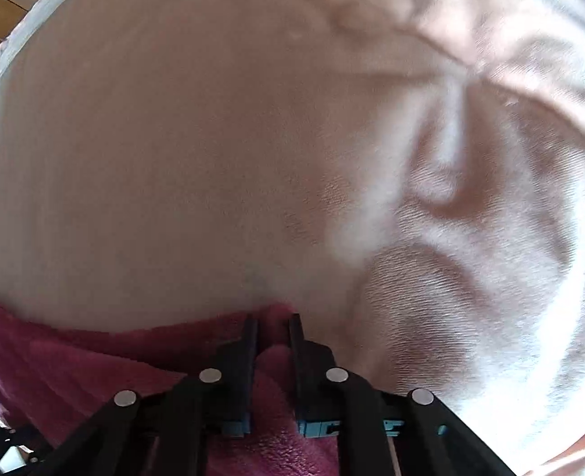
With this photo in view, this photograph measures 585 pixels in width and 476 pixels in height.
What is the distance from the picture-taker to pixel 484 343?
0.325 ft

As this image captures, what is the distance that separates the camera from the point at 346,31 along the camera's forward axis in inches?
5.15

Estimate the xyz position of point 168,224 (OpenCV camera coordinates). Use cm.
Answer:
(-6.6, -0.8, 13.8)

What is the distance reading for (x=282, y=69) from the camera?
0.14 meters

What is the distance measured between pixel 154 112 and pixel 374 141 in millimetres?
129

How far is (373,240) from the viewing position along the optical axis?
0.12 m

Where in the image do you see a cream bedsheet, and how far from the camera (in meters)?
[184, 148], 0.141 meters

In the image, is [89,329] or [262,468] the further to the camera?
[89,329]

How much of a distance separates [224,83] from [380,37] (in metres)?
0.10

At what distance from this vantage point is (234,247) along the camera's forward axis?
0.434 feet

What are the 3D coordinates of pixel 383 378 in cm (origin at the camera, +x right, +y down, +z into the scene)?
(4.4, 6.4, 11.2)

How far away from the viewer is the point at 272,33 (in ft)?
0.45

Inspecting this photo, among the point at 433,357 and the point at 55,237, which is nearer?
the point at 433,357

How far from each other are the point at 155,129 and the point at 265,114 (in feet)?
0.22

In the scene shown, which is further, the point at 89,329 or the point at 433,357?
the point at 89,329

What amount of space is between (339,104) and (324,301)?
4.01 inches

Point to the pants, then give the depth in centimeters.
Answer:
[103, 364], 9.8 centimeters

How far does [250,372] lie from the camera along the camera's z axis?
7.8 cm

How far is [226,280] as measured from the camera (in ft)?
0.43
